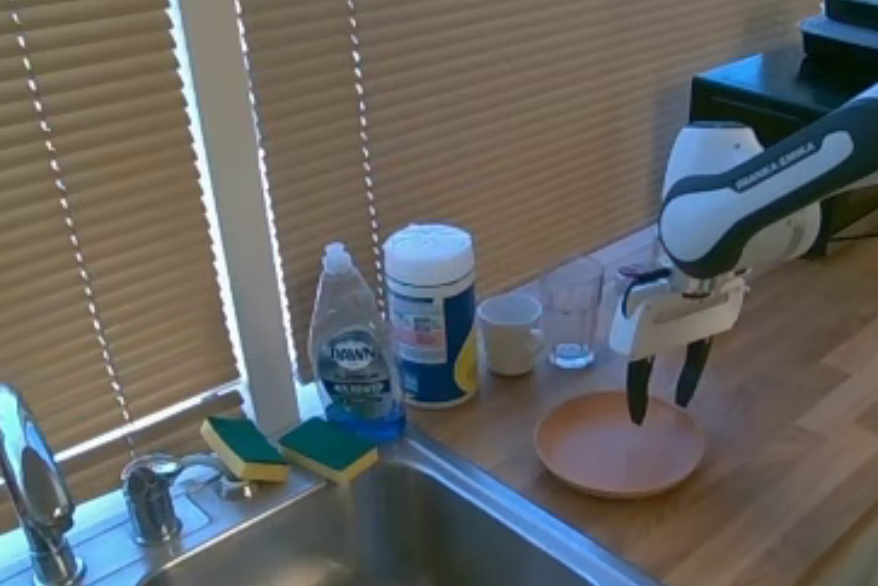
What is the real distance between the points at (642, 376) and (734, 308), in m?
0.15
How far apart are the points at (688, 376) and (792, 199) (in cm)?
37.3
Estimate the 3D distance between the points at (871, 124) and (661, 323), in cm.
34.4
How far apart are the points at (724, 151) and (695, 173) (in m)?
0.04
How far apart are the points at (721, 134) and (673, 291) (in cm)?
17.6
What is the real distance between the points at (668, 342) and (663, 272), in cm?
8.3
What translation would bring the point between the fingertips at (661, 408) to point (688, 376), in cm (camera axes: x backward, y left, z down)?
-1.0, -3.4, -3.8
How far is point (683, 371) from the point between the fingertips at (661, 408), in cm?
5.4
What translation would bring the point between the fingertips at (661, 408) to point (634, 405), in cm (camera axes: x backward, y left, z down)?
3.9, 3.7, -0.5
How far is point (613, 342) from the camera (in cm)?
106.5
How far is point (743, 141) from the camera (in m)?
0.99
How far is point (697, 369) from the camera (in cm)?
117.0
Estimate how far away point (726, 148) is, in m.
0.99
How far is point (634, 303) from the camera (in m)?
1.04
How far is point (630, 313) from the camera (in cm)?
104.4
